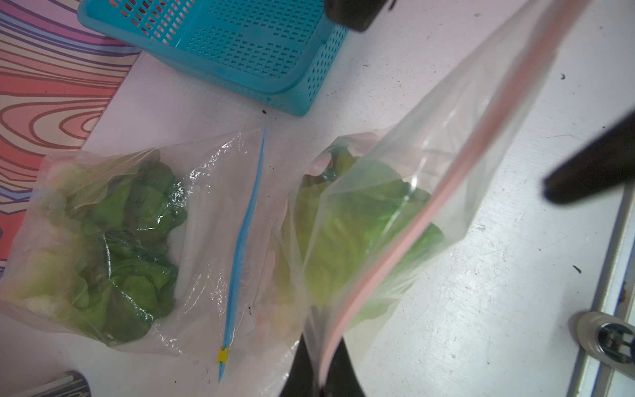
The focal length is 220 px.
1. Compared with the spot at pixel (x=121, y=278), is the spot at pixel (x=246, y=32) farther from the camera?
Yes
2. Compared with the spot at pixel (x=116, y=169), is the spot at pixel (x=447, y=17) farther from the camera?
Yes
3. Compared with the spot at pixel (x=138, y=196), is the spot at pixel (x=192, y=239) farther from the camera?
Yes
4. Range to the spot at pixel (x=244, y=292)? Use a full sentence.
In this image, the depth of the spot at pixel (x=244, y=292) is roughly 266 mm.
